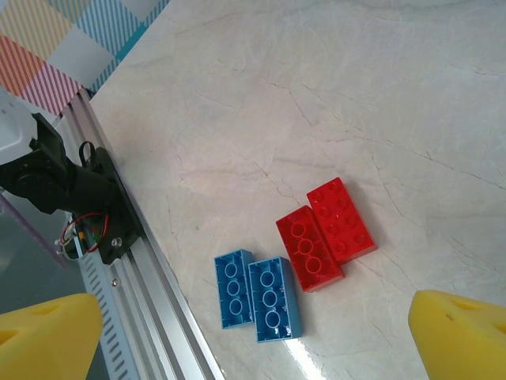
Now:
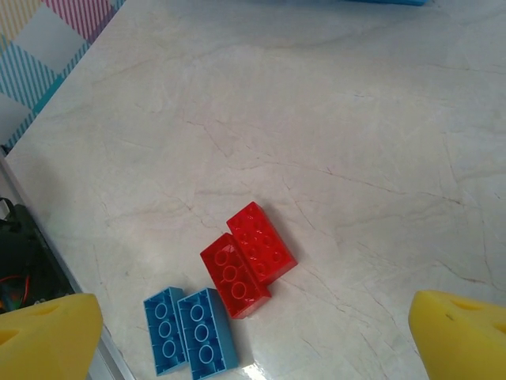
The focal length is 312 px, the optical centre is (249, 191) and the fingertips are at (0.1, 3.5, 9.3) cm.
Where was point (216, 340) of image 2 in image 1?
[284, 309]
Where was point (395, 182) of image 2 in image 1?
out of view
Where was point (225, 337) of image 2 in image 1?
[293, 307]
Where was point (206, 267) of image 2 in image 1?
[281, 237]
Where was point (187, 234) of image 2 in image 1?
[261, 200]
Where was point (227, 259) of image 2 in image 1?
[304, 232]
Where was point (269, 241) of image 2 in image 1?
[351, 221]
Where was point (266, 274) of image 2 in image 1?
[344, 254]
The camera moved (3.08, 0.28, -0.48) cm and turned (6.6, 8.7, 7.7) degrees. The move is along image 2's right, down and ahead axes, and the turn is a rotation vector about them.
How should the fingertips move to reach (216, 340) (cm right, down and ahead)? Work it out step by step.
Same point in image 1: (284, 309)
Lens distortion: small
Corrected for the turn = (284, 309) rotated by (-6.6, -8.7, -7.7) degrees = (256, 348)
Disparity in x = 256 − 216 = 40 px
Pixels from centre = 256 − 249 = 7 px
Depth = (focal length × move right − pixels from centre × move ahead) ÷ disparity = (312 × 3.08 − 7 × (-0.48)) ÷ 40 = (960.96 − (-3.36)) ÷ 40 = 964.32 ÷ 40 = 24.1 cm
Right of the camera ≈ -2.5 cm
Down from the camera ≈ 11.7 cm
From the fingertips = (right, down, depth) − fingertips = (-2.5, 11.7, 24.1) − (0.1, 3.5, 9.3) = (-2.6, 8.2, 14.8) cm
Would closing now pinch that exact spot? no
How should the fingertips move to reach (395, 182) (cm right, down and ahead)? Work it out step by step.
Same point in image 1: out of view, so can't triangulate
Estimated depth ≈ 24.4 cm
Right of the camera = (x − centre x) × depth ÷ focal length = (395 − 249) × 24.4 ÷ 312 = 11.4 cm
Down from the camera = (y − centre y) × depth ÷ focal length = (182 − 191) × 24.4 ÷ 312 = -0.7 cm
From the fingertips = (right, down, depth) − fingertips = (11.4, -0.7, 24.4) − (0.1, 3.5, 9.3) = (11.3, -4.2, 15.1) cm
Would closing now pinch that exact spot? no
